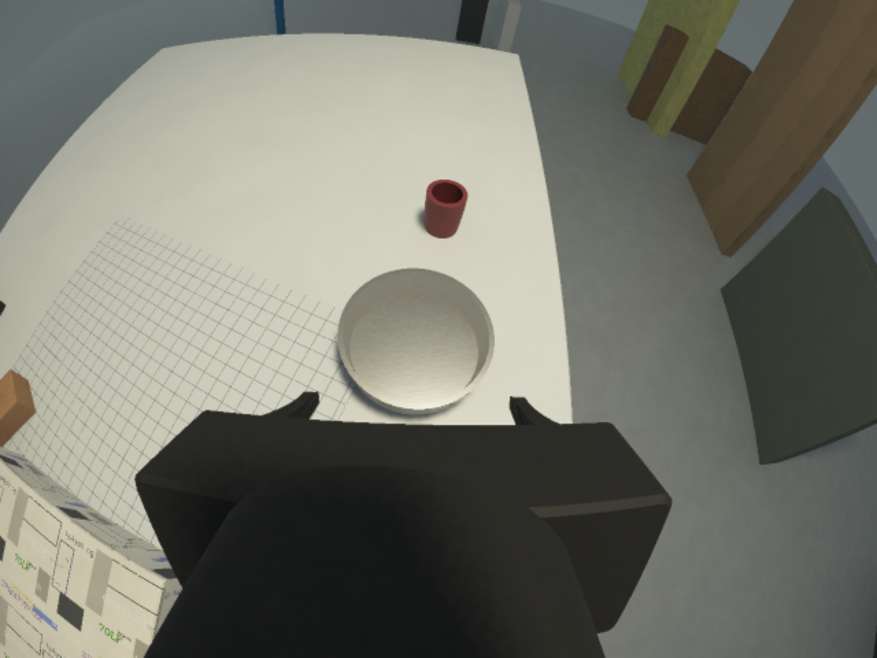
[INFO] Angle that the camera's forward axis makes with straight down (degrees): 29
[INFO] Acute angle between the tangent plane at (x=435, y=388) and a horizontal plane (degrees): 0
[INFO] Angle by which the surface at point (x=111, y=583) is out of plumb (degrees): 90
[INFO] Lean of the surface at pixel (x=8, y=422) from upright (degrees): 1
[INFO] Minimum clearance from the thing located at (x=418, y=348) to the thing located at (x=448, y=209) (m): 0.055
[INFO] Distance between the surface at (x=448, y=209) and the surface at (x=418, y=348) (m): 0.115
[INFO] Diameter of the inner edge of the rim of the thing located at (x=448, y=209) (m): 0.026
